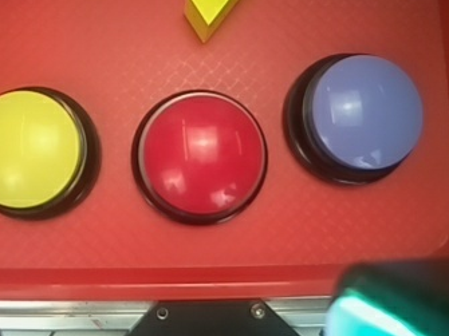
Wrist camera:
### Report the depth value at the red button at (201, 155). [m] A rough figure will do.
0.26 meters.

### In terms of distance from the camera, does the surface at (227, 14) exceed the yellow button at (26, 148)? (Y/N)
Y.

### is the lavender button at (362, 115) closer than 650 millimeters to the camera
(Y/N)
Y.

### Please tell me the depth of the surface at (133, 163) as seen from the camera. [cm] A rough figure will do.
28 centimeters.

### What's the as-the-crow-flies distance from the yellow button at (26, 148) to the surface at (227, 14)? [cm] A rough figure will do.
16 centimeters.

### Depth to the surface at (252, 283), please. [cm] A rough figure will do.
28 centimeters.

